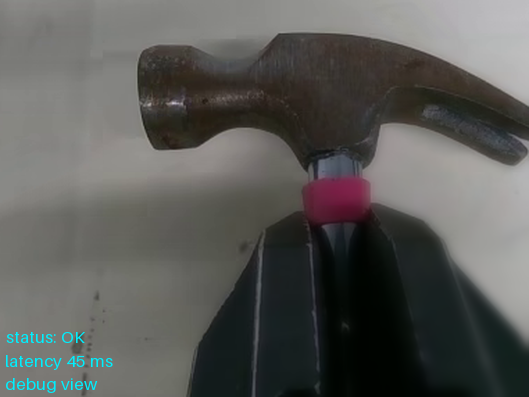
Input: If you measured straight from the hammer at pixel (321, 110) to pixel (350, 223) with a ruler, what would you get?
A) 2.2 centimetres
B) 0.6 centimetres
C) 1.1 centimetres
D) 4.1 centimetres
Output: A) 2.2 centimetres
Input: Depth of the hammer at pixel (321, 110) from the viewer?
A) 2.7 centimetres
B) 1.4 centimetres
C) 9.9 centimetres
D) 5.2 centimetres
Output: C) 9.9 centimetres
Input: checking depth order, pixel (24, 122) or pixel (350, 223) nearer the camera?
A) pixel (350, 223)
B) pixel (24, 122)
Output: A) pixel (350, 223)
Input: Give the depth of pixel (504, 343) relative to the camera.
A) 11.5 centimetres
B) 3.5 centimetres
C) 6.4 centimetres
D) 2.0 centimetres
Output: C) 6.4 centimetres
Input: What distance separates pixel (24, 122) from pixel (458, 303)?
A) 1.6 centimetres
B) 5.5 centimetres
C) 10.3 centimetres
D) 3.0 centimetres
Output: C) 10.3 centimetres
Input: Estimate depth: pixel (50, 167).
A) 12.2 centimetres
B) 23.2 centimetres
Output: A) 12.2 centimetres
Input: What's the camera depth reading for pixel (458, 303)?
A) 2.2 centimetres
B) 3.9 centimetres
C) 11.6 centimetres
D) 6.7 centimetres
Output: D) 6.7 centimetres
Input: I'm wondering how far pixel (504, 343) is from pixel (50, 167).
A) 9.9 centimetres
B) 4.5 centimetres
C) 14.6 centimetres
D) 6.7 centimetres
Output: A) 9.9 centimetres
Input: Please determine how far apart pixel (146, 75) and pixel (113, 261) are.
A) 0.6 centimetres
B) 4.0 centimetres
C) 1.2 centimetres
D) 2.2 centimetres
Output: B) 4.0 centimetres
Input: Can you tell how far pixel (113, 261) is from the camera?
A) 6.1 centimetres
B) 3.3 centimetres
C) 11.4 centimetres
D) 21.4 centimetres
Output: C) 11.4 centimetres
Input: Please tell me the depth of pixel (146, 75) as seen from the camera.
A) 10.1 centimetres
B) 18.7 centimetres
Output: A) 10.1 centimetres
